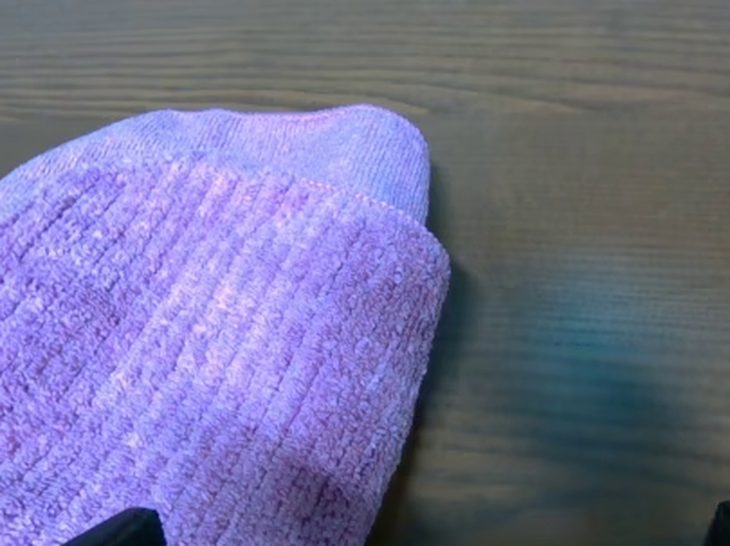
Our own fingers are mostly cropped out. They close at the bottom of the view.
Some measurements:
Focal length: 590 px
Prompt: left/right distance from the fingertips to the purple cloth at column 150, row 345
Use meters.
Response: Left by 0.073 m

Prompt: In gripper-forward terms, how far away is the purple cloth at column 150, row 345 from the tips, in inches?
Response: 2.7 in

